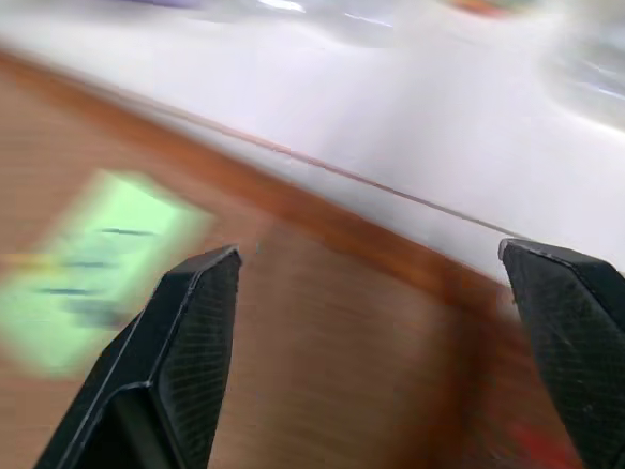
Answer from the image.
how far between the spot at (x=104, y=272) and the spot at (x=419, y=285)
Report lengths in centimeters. The distance is about 12.2cm.
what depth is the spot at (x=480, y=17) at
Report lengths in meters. The depth is 0.259m.
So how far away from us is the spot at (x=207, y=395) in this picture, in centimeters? Roughly 7.5cm from the viewpoint.
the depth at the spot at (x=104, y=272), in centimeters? Roughly 16.8cm from the viewpoint.
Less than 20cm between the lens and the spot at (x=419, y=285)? Yes.
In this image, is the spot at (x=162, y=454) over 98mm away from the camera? No.
